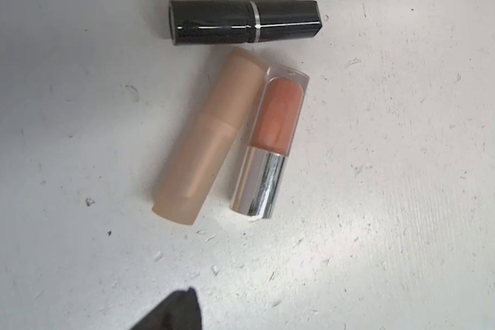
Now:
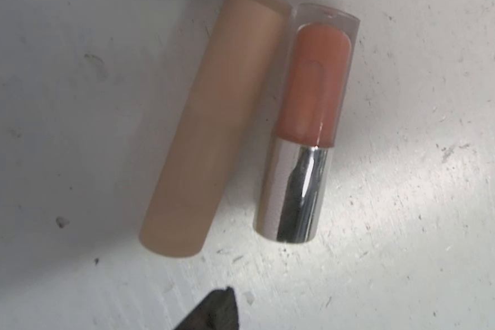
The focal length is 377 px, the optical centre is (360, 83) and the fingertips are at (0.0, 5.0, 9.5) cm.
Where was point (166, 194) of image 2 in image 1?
[176, 180]
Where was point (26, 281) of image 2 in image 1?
[54, 245]
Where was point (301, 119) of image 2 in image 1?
[270, 135]
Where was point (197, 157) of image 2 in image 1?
[200, 155]
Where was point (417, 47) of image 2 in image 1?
[341, 98]
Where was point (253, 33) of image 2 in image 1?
[244, 79]
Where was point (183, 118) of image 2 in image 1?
[193, 130]
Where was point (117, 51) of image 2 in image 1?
[148, 85]
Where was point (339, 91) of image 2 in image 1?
[294, 120]
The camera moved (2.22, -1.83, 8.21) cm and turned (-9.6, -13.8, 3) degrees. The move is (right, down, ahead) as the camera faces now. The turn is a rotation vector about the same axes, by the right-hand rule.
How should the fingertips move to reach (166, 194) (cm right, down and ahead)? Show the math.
Same point in image 1: (176, 180)
Lens distortion: small
With the camera's turn undone = (176, 180) rotated by (9.6, 13.8, -3) degrees = (285, 116)
Disparity in x = 285 - 166 = 119 px
Pixels from centre = 285 - 360 = -75 px
Depth = (focal length × move right - pixels from centre × move ahead) / disparity = (377 × 2.22 - (-75) × 8.21) / 119 = (836.94 - (-615.75)) / 119 = 1452.69 / 119 = 12.2 cm
Right of the camera ≈ -6.3 cm
Down from the camera ≈ 3.4 cm
Offset = (right, down, depth) - fingertips = (-6.3, 3.4, 12.2) - (0.0, 5.0, 9.5) = (-6.3, -1.6, 2.7) cm
Between the fingers? no
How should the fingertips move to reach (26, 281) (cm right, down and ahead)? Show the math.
Same point in image 1: (54, 245)
Lens distortion: small
With the camera's turn undone = (54, 245) rotated by (9.6, 13.8, -3) degrees = (198, 169)
Disparity in x = 198 - 26 = 172 px
Pixels from centre = 198 - 360 = -162 px
Depth = (focal length × move right - pixels from centre × move ahead) / disparity = (377 × 2.22 - (-162) × 8.21) / 172 = (836.94 - (-1330.02)) / 172 = 2166.96 / 172 = 12.6 cm
Right of the camera ≈ -11.3 cm
Down from the camera ≈ 6.2 cm
Offset = (right, down, depth) - fingertips = (-11.3, 6.2, 12.6) - (0.0, 5.0, 9.5) = (-11.3, 1.2, 3.1) cm
Between the fingers? no
